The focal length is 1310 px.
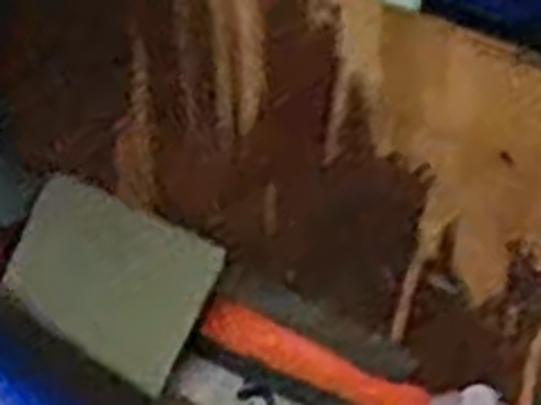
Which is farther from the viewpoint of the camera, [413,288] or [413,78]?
[413,288]

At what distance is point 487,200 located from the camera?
1033mm

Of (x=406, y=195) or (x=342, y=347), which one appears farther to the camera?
(x=342, y=347)

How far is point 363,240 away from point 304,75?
16.2cm

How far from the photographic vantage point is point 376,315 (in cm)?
118.4

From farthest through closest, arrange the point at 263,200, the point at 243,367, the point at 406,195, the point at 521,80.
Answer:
the point at 243,367
the point at 263,200
the point at 406,195
the point at 521,80

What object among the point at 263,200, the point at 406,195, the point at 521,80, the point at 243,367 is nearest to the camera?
the point at 521,80

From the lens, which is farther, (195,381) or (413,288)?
(195,381)

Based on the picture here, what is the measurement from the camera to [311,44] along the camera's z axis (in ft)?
3.455

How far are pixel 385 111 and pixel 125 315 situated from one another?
37.9 centimetres

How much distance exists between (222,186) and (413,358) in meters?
0.236

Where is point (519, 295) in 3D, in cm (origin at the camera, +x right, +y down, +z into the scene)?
(20.3, 7.6, 106.7)

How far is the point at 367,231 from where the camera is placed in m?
1.139

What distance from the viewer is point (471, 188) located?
3.395 feet

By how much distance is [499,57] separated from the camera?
3.155 ft

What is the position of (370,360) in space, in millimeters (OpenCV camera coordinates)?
(93, 148, 1220)

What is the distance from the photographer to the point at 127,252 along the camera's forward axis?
127.1cm

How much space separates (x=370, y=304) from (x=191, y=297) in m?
0.189

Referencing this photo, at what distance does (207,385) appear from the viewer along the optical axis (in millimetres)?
1316

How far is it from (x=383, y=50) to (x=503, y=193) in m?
0.145

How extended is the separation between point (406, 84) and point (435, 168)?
0.074 metres

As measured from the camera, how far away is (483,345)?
1.116m

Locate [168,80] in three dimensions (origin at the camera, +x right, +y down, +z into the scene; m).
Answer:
(-0.093, -0.111, 1.190)
